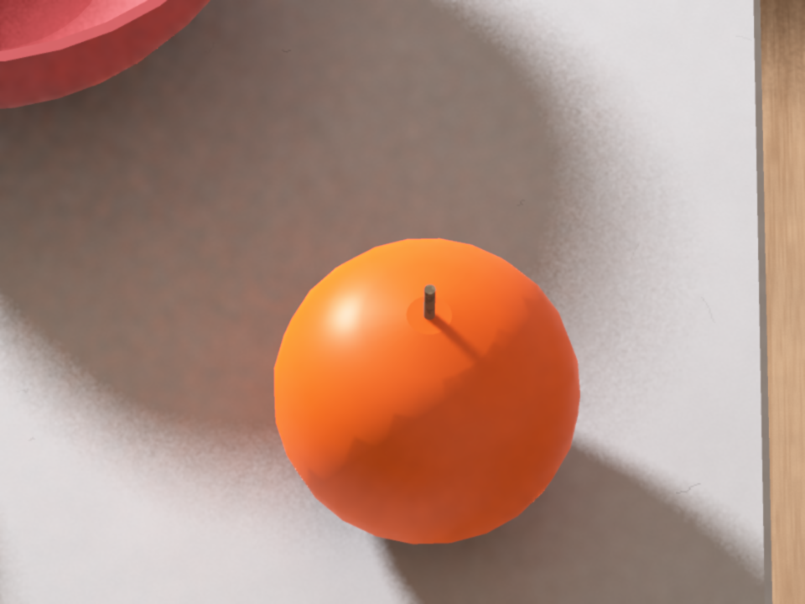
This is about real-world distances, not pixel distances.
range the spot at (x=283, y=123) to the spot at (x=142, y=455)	10.0 centimetres
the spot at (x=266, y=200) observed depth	75.0 centimetres
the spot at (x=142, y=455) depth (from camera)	71.1 centimetres
